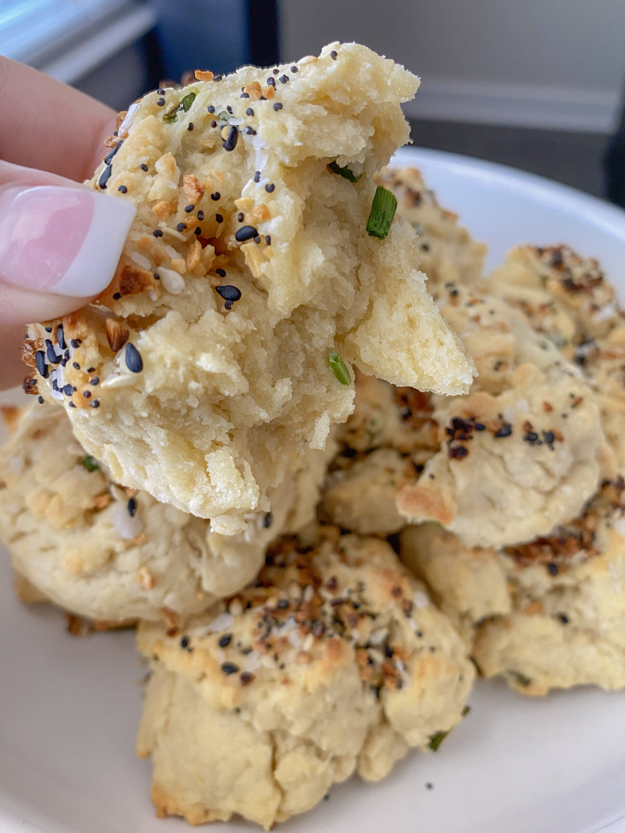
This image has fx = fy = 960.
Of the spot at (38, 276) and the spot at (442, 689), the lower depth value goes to the spot at (38, 276).
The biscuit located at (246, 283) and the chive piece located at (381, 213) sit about 0.019 m from each other.
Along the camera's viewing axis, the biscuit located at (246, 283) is 0.110 m out.
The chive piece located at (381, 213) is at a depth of 0.114 m.
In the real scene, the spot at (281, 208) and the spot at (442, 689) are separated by 0.084 m, point to point.
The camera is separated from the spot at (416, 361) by 0.110 m.
